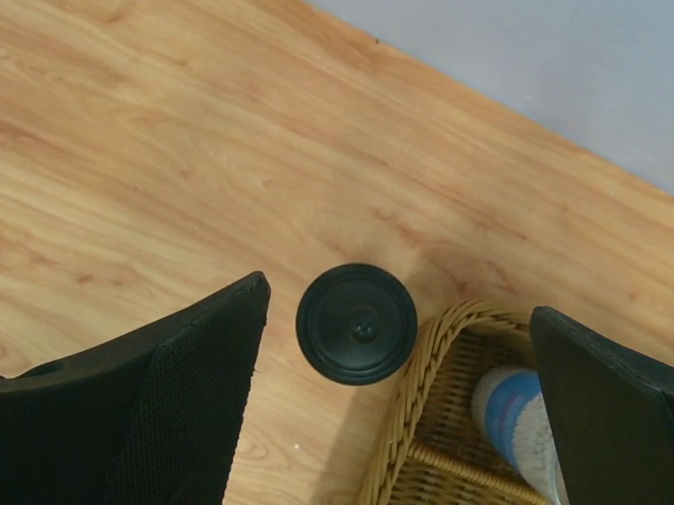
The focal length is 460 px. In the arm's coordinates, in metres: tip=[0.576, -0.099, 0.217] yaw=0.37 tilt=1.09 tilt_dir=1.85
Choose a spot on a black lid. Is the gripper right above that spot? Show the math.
Black lid: at (355, 310)
Where the gripper would land: (370, 325)
Gap right in the image ≈ -0.008 m
Gap up in the image ≈ 0.006 m
Image right, in the arm's axes = (cos(yaw), sin(yaw)) = (cos(0.37), sin(0.37)) = (0.932, 0.362)
Image up, in the arm's axes = (-sin(yaw), cos(yaw)) = (-0.362, 0.932)
Move = gap right × image right + gap up × image up = -0.008 × (0.932, 0.362) + 0.006 × (-0.362, 0.932) = (-0.010, 0.003) m
Goal = tip + move = (0.576, -0.099) + (-0.010, 0.003) = (0.566, -0.096) m
Length of the move = √((-0.010)² + 0.003²) = 0.010 m
Lined up (within 0.02 m)? 0.010 < 0.02, so yes
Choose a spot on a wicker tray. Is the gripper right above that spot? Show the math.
Wicker tray: at (436, 465)
Where the gripper would land: (370, 325)
Gap right in the image ≈ 0.047 m
Gap up in the image ≈ -0.078 m
Image right, in the arm's axes = (cos(yaw), sin(yaw)) = (cos(0.37), sin(0.37)) = (0.932, 0.362)
Image up, in the arm's axes = (-sin(yaw), cos(yaw)) = (-0.362, 0.932)
Move = gap right × image right + gap up × image up = 0.047 × (0.932, 0.362) + (-0.078) × (-0.362, 0.932) = (0.072, -0.056) m
Goal = tip + move = (0.576, -0.099) + (0.072, -0.056) = (0.648, -0.155) m
Length of the move = √(0.072² + (-0.056)²) = 0.091 m
Lined up (within 0.02 m)? 0.091 ≥ 0.02, so no
